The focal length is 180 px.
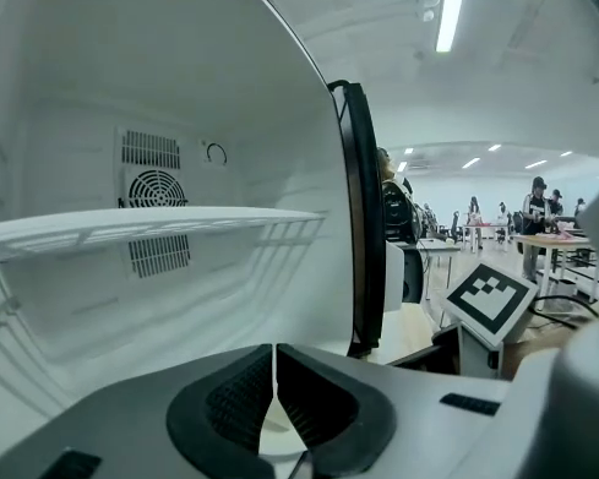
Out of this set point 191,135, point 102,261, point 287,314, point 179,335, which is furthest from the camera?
point 287,314

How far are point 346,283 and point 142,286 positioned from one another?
0.297 meters

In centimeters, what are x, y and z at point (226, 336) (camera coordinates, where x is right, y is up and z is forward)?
(-13.2, -17.7, 29.2)

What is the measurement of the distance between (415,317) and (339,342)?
11.97 inches

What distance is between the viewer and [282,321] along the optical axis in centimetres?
34.5

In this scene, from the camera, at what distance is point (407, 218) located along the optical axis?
47.85 inches

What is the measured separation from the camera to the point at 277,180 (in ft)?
1.051

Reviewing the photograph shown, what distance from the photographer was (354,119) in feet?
0.935

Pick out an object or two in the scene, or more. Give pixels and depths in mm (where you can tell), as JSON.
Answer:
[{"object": "fan vent", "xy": [156, 186], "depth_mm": 197}, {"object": "dark door seal", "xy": [355, 214], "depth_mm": 307}, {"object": "white wire shelf", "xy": [115, 234]}]

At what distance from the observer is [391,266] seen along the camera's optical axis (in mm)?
331

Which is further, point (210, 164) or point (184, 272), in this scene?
point (210, 164)

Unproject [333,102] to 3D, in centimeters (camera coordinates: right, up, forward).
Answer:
(6.2, 22.9, 27.8)

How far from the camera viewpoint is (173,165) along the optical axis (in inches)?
8.86

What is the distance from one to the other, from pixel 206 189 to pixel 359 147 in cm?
25.9

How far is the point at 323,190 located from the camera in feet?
0.972

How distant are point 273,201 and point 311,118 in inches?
6.16

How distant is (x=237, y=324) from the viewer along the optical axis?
32.1cm

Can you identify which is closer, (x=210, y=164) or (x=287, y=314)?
(x=210, y=164)
